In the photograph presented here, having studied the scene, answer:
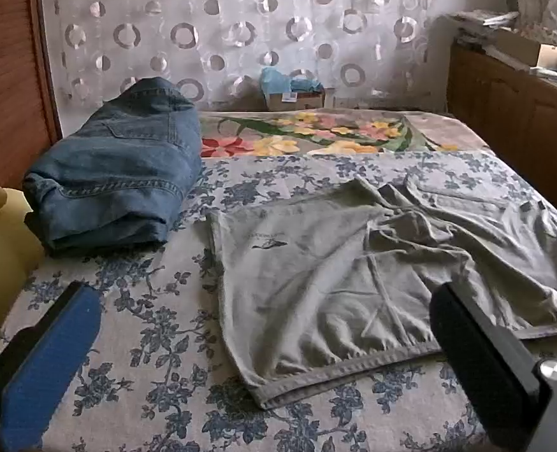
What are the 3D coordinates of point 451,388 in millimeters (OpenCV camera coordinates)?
(137, 132, 274)

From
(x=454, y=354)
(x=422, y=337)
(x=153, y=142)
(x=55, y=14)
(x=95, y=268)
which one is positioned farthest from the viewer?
(x=55, y=14)

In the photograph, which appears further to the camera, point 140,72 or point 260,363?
point 140,72

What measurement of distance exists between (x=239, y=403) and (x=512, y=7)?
8.576 ft

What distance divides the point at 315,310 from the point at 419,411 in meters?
0.13

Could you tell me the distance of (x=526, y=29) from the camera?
159.0cm

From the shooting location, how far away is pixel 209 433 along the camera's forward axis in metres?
0.25

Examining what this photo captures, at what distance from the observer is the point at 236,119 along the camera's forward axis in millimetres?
1469

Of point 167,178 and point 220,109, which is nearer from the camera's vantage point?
point 167,178

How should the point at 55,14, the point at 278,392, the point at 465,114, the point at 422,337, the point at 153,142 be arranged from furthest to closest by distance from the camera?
the point at 465,114 > the point at 55,14 > the point at 153,142 > the point at 422,337 > the point at 278,392

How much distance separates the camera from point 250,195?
0.52 meters

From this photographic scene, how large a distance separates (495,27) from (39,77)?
2181 mm

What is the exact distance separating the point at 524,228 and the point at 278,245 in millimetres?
324

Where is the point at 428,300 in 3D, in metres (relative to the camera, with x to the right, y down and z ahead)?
(0.143, 0.073, 0.355)

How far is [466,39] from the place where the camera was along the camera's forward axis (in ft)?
6.50

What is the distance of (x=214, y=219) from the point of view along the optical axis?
457 millimetres

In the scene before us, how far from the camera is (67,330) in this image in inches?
3.72

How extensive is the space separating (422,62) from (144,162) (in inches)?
85.51

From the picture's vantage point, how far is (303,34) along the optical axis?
199.2 centimetres

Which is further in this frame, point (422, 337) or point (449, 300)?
point (422, 337)

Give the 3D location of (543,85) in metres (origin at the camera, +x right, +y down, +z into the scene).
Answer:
(1.232, -0.601, 1.424)

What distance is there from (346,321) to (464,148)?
120.4 cm

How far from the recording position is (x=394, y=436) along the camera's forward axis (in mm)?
244
